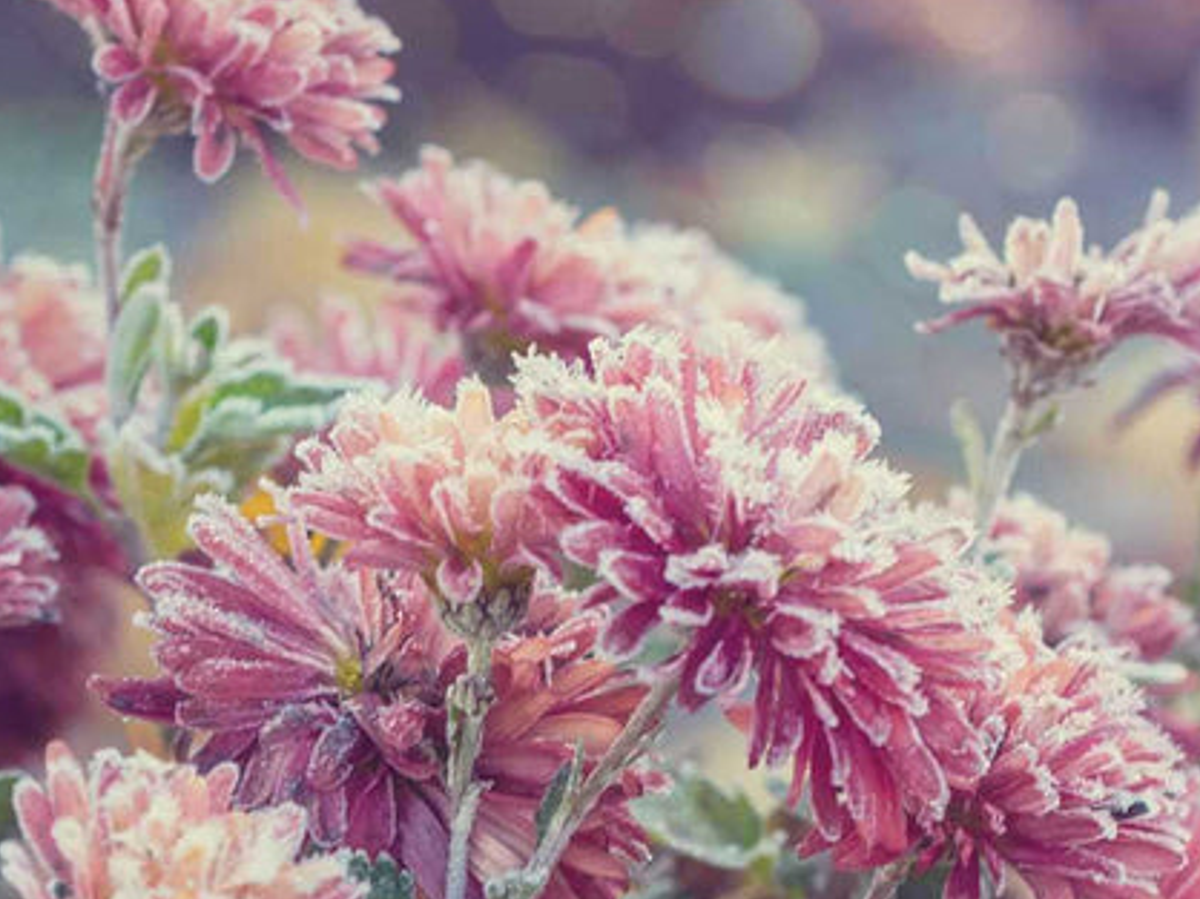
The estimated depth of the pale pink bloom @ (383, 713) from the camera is 0.303 meters.
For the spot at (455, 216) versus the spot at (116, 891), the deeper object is the spot at (455, 216).
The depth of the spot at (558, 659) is 0.313 meters.
